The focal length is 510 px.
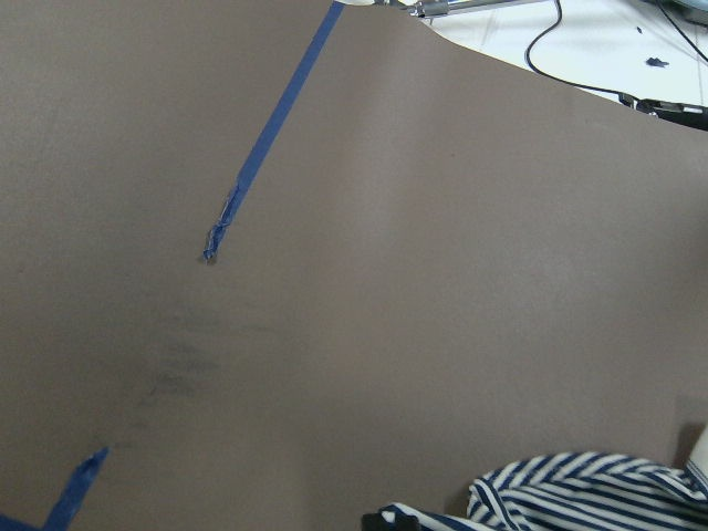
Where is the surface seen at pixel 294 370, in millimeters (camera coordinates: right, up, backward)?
(-31, -53, -268)

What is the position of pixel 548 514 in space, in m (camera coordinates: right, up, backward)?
(0.095, -0.121, -0.253)

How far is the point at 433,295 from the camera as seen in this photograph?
0.302 meters

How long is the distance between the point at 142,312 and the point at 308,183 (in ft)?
0.413

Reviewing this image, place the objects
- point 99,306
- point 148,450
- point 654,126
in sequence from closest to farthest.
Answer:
1. point 148,450
2. point 99,306
3. point 654,126

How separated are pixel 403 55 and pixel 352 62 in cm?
4.3

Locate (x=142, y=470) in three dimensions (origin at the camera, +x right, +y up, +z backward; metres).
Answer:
(-0.096, -0.092, -0.233)

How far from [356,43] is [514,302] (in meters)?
0.232

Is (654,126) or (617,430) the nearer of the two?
(617,430)

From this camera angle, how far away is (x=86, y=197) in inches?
11.62

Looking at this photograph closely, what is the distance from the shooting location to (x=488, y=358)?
0.289 metres

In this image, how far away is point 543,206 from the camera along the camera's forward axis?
350 mm

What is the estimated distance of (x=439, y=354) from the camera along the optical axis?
28.6cm

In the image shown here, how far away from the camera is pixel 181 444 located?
242mm

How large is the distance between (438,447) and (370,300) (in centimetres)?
8.7

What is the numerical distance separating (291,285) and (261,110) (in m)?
0.133

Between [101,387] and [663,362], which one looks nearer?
[101,387]

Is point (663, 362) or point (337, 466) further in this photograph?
point (663, 362)

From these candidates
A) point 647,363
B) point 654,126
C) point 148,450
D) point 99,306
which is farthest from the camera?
point 654,126

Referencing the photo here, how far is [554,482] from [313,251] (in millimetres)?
178

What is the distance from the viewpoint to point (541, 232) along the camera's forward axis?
33.9 cm

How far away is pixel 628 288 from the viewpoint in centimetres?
32.9

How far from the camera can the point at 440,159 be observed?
1.160 feet
